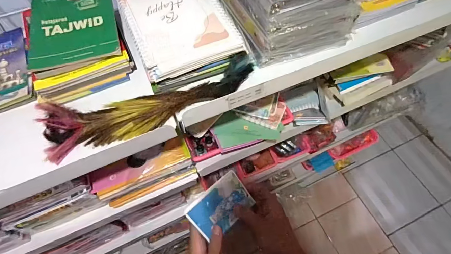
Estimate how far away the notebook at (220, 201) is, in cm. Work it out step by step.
Edge pixels: (195, 228), (245, 186)
Physical span ≈ 10.6 cm
Span in the image = √((245 − 195)² + (228 − 186)²) = 65 px
Focal length ≈ 260 px
Distance = focal length × physical span ÷ span in the image = 260 × 10.6 ÷ 65 = 42.4 cm
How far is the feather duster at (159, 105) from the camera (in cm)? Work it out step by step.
Edge pixels: (36, 120), (253, 67)
Physical span ≈ 35.4 cm
Span in the image = √((253 − 36)² + (120 − 67)²) = 223 px
Distance = focal length × physical span ÷ span in the image = 260 × 35.4 ÷ 223 = 41.3 cm
